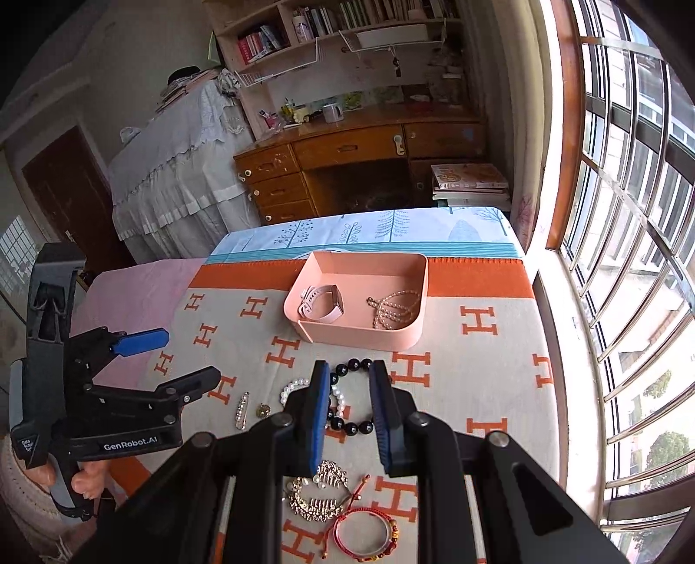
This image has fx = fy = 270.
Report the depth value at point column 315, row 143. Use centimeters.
101.7 cm.
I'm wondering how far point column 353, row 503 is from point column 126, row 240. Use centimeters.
260.1 cm.
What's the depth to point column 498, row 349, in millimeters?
278 mm.
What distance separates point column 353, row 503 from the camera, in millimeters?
209 mm.
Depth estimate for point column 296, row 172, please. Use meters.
1.150 m.
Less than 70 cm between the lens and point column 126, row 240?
Nope.
